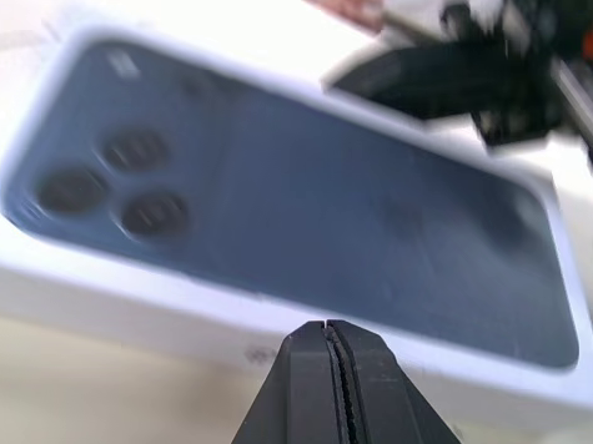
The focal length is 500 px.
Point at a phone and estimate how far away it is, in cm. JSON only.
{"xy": [165, 161], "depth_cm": 12.1}
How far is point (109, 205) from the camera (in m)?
0.110
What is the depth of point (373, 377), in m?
0.071
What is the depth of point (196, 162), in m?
0.124
